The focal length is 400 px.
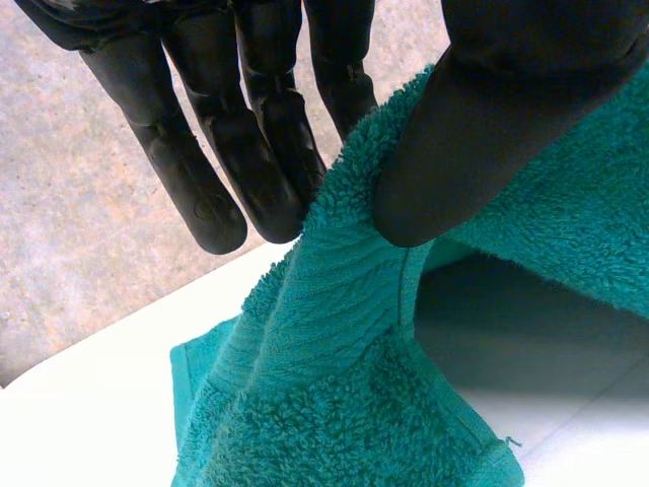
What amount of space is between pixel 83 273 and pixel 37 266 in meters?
0.059

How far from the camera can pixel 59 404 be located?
0.415m

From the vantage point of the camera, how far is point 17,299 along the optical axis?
55.6 cm

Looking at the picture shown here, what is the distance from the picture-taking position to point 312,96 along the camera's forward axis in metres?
0.650

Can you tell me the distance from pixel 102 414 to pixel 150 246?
302 millimetres

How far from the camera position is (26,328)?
566 mm

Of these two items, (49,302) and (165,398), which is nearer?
(165,398)

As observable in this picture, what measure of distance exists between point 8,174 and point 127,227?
159mm

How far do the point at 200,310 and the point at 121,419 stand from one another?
0.602 ft

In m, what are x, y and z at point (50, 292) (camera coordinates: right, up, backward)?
(-0.397, -0.066, -0.569)

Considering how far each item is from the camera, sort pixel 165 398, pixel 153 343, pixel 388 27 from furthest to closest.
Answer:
pixel 388 27 > pixel 153 343 > pixel 165 398

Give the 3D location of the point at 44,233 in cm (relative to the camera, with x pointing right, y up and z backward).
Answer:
(-39.5, 1.8, -55.4)

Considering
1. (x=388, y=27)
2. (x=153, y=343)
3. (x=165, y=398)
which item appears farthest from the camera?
(x=388, y=27)

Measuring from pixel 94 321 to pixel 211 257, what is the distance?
0.195 m

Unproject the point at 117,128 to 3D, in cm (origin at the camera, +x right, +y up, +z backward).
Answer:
(-29.6, 16.8, -56.2)

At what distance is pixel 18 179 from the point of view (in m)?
0.532

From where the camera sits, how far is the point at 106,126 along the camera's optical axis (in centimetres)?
55.7

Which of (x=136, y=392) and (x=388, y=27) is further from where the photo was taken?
(x=388, y=27)

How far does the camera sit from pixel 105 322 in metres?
0.601

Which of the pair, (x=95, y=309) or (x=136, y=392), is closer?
(x=136, y=392)

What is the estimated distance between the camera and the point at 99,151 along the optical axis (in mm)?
559

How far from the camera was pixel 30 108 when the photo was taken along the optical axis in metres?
0.524

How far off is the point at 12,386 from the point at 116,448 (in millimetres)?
371
